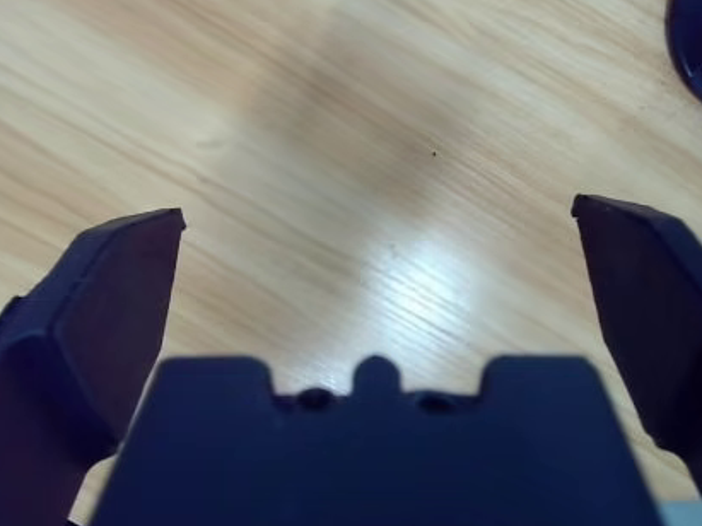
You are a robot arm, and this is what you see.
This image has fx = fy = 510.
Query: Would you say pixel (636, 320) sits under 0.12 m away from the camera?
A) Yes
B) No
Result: A)
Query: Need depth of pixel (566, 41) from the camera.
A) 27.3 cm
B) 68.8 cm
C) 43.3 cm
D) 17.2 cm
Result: A)
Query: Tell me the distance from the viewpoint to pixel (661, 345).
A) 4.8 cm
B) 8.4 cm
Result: B)
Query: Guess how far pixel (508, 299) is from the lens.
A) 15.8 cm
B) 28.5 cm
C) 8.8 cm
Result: B)
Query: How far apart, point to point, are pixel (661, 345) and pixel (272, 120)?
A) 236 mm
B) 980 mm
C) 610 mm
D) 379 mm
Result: A)
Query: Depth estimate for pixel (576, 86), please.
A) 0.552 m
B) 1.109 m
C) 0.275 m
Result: C)
